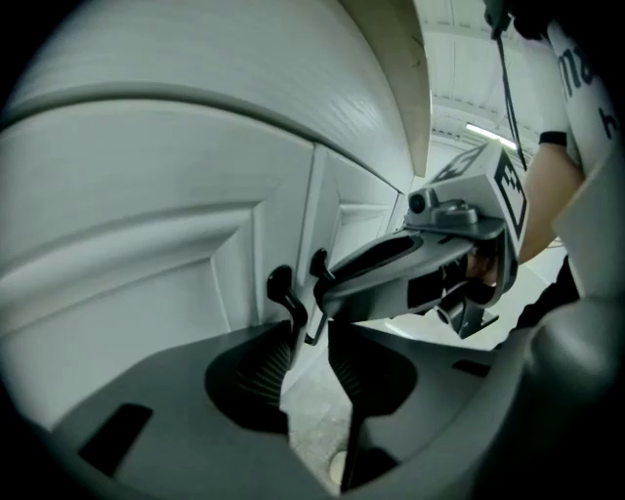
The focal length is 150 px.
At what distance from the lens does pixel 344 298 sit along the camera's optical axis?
0.274 feet

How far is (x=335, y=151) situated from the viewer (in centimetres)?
9.2

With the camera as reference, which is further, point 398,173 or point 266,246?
point 398,173

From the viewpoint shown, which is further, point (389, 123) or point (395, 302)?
point (389, 123)

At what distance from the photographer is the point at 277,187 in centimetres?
6.4

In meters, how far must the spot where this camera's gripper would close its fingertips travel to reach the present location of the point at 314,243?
0.06

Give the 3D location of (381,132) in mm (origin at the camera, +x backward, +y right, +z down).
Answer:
(-117, 70, -118)

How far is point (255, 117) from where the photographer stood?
0.04 metres

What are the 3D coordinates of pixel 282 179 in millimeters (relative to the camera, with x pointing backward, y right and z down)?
(-64, -13, -33)

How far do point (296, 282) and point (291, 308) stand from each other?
1.9 cm

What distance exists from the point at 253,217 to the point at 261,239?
1.5 centimetres

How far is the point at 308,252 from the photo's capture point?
10.3cm

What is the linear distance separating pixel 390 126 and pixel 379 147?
0.134 feet

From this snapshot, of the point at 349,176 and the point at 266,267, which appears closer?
the point at 266,267

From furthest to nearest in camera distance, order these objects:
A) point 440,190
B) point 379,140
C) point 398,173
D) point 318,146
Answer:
1. point 398,173
2. point 379,140
3. point 440,190
4. point 318,146

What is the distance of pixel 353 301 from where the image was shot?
0.08 meters

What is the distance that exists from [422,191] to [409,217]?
2.9 cm

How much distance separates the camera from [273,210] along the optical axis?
6.8cm

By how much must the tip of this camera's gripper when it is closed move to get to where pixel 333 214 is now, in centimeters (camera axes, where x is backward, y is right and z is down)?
(-0.9, 1.0, -8.3)

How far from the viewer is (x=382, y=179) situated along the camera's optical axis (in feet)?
0.60

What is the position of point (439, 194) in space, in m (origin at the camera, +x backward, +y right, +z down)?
(-0.099, 0.110, -0.047)

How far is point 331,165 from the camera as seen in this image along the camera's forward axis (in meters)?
0.10

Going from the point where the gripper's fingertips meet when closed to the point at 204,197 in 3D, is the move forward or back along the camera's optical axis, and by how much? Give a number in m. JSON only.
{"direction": "back", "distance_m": 0.059}

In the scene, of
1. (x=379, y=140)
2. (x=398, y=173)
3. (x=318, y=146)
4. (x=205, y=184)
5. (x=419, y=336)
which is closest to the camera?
(x=205, y=184)

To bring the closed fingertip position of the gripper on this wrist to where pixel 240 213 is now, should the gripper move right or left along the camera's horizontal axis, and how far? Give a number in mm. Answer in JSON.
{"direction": "left", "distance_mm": 36}

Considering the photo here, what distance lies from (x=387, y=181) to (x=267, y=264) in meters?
0.22

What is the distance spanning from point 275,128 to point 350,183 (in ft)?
0.27
